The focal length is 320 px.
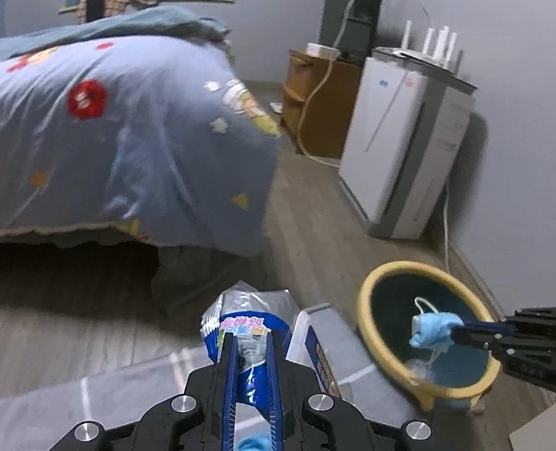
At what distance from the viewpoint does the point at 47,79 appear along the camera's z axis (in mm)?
426

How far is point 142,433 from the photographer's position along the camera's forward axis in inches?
2.21

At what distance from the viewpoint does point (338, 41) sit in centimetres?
126.2

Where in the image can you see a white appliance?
(402, 151)

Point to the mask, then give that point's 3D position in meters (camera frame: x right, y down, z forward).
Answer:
(434, 329), at (0.145, 0.090, 0.254)

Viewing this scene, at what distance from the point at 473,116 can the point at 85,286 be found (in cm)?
125.6

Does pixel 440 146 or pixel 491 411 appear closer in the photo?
pixel 491 411

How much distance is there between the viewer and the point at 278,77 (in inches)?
112.17

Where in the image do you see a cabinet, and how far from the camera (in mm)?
[320,105], 1403 mm

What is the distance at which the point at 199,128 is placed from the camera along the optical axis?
499mm

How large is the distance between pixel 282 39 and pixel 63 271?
275.1 cm

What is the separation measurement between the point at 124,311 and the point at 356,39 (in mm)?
1342

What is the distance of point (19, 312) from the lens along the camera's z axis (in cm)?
54.8

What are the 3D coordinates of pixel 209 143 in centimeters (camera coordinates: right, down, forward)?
(-11.1, -13.8, 51.0)

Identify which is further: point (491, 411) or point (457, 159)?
point (457, 159)

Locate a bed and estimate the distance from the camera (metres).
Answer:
[47, 140], 0.449 metres

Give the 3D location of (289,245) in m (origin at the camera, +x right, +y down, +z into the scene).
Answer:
(0.035, 0.059, 0.932)

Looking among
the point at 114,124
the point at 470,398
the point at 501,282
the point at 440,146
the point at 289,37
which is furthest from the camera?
the point at 289,37

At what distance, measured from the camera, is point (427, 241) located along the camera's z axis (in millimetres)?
1103

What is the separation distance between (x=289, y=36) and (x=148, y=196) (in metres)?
2.74

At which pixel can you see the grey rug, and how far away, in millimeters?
[47, 419], 228 millimeters

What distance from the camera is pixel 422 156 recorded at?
894mm
